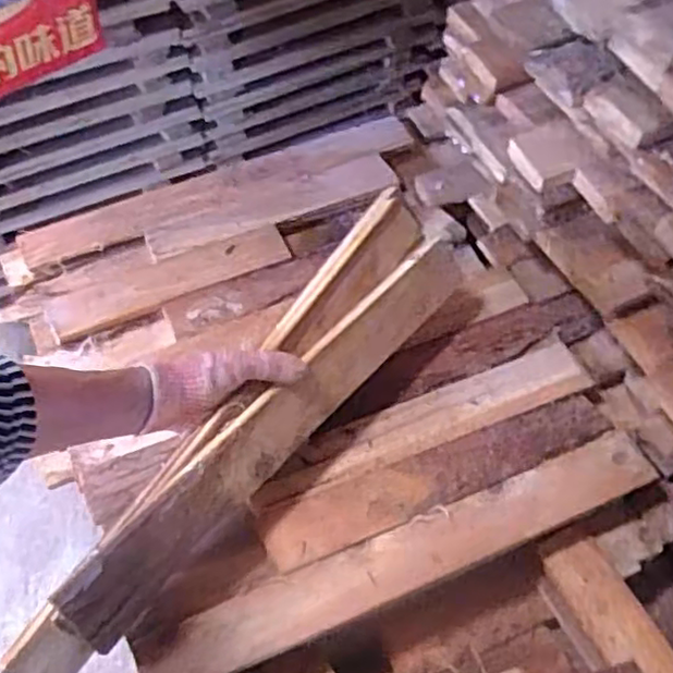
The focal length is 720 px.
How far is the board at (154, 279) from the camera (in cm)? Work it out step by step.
Edges: (48, 326), (280, 233)
True size ≈ 27.2 cm
Size in pixels = √((280 − 48)² + (326 − 233)²) = 250 px
Distance from the camera = focal length × true size / size in pixels = 720 × 27.2 / 250 = 78.3 cm
